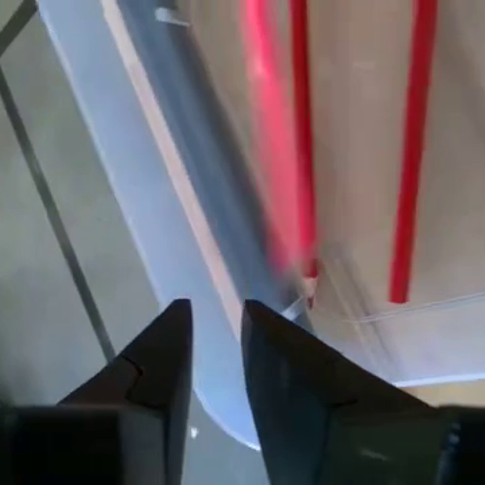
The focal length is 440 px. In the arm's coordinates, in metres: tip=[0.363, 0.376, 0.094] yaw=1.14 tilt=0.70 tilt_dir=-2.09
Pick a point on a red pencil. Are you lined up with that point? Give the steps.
Red pencil: at (303, 148)
Where the gripper would land if it went straight down: (361, 239)
Gap right in the picture ≈ -0.027 m
Gap up in the picture ≈ 0.036 m
Picture right, in the arm's axes = (cos(yaw), sin(yaw)) = (cos(1.14), sin(1.14)) = (0.418, 0.909)
Picture up, in the arm's axes = (-sin(yaw), cos(yaw)) = (-0.909, 0.418)
Move = gap right × picture right + gap up × picture up = -0.027 × (0.418, 0.909) + 0.036 × (-0.909, 0.418) = (-0.044, -0.009) m
Goal = tip + move = (0.363, 0.376) + (-0.044, -0.009) = (0.319, 0.367) m
Length of the move = √((-0.044)² + (-0.009)²) = 0.045 m
Lined up (within 0.02 m)? 0.045 ≥ 0.02, so no
